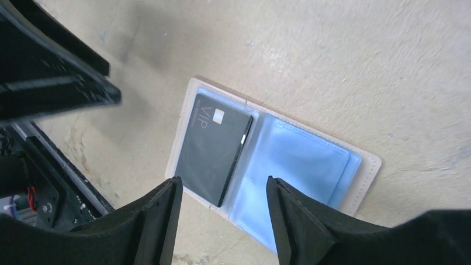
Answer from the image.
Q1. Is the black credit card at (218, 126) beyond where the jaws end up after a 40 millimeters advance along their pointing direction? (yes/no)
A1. yes

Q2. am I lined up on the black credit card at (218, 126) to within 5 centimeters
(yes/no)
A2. yes

